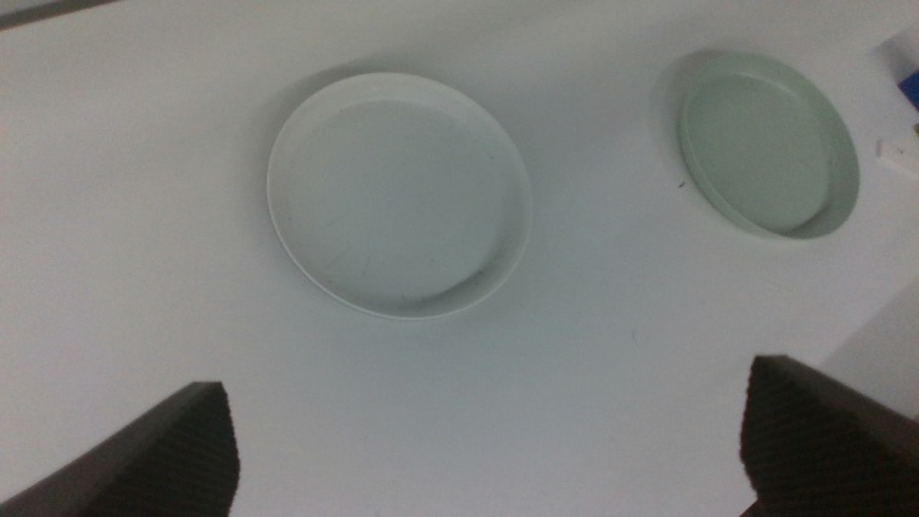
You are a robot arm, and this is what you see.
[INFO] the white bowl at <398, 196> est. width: 7.4 inches.
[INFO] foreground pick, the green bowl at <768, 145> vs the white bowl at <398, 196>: The white bowl.
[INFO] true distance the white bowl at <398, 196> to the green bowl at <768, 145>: 13.9 inches.
